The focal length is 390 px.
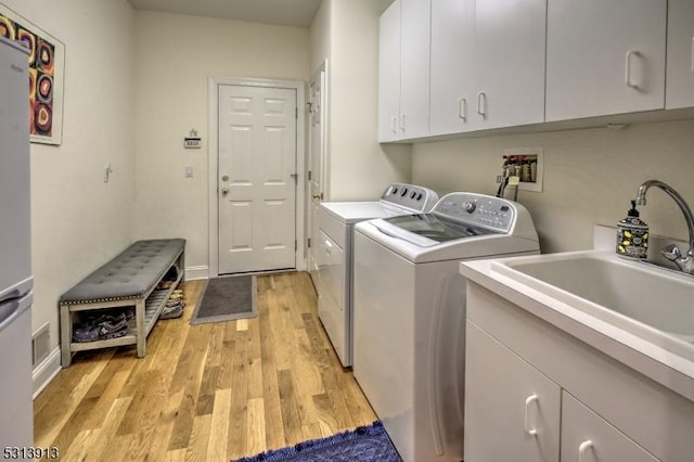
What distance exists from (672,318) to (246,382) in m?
1.89

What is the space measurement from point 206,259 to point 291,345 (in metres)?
1.90

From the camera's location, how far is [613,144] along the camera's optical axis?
1377mm

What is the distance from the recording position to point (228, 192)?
4.03 m

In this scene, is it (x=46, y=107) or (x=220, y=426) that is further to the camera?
(x=46, y=107)

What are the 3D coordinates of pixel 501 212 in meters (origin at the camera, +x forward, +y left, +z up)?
(1.66, -0.66, 0.08)

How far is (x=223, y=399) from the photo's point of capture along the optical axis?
1.96 meters

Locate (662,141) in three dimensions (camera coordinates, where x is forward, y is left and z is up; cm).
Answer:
(122, -99, 28)

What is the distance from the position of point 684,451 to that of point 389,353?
41.8 inches

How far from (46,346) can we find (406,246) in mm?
2032

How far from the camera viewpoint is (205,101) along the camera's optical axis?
3.88 m

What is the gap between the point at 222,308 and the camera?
10.6 feet

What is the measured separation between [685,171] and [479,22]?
930 millimetres

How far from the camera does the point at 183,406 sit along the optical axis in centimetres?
190

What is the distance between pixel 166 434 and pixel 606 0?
7.31 ft

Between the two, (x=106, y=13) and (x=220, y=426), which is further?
(x=106, y=13)

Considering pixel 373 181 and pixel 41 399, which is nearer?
pixel 41 399

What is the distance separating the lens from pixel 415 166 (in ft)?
9.87

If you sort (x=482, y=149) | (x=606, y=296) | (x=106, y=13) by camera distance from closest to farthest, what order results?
1. (x=606, y=296)
2. (x=482, y=149)
3. (x=106, y=13)

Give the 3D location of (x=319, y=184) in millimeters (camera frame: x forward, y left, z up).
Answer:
(3482, 248, 414)

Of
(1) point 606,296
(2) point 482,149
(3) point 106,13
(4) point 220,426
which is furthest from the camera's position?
(3) point 106,13

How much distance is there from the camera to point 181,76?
380cm

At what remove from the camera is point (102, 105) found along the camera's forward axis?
2918mm
